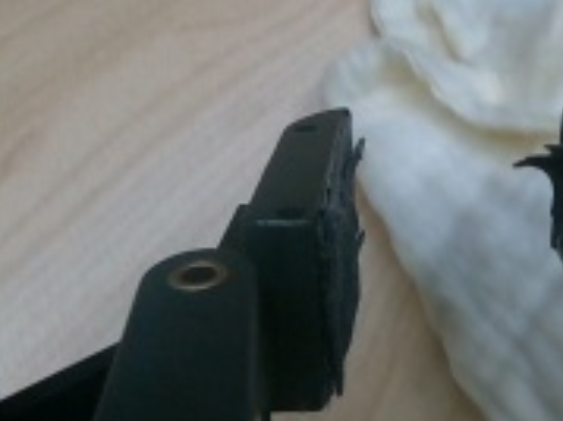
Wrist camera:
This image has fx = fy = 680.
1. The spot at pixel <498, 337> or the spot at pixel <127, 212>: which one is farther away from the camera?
The spot at pixel <127, 212>
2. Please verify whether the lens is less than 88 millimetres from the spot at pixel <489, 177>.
No
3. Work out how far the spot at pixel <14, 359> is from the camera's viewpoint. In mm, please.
~155 millimetres
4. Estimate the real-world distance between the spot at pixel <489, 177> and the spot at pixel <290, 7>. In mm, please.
~71 millimetres
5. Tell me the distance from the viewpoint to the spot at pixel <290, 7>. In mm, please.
~183 millimetres
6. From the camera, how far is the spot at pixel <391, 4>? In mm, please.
~181 millimetres
